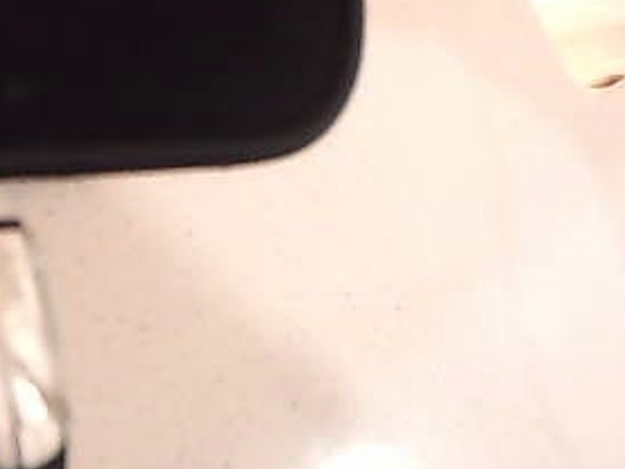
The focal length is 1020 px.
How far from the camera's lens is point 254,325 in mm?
277

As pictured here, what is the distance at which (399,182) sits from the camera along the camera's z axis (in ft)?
1.217

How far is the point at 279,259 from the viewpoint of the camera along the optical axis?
297 mm

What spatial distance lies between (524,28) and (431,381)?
0.845ft

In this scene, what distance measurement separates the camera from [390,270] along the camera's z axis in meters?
0.343

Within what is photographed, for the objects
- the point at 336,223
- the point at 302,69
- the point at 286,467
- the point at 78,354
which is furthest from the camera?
the point at 336,223

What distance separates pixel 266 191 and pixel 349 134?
2.41 inches

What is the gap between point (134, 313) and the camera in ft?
0.795

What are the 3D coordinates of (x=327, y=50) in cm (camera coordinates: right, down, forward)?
(0.1, -1.8, 10.0)

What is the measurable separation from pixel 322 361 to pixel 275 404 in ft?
0.093

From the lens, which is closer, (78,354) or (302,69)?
(302,69)

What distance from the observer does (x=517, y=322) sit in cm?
40.1

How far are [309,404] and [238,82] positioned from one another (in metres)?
0.196

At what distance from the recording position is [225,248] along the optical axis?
27.9cm

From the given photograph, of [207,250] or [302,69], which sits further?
[207,250]

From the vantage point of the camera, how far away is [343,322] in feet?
1.017

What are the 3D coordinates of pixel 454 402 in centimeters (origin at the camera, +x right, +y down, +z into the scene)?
(4.5, 5.4, 34.3)

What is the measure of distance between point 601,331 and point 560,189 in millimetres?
69

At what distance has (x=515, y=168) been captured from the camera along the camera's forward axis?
0.457 metres

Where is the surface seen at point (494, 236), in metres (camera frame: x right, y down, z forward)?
(0.070, 0.001, 0.414)

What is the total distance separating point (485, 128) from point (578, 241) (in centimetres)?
7.2

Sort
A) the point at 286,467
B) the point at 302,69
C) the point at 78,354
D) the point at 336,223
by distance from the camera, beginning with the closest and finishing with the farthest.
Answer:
the point at 302,69 → the point at 78,354 → the point at 286,467 → the point at 336,223
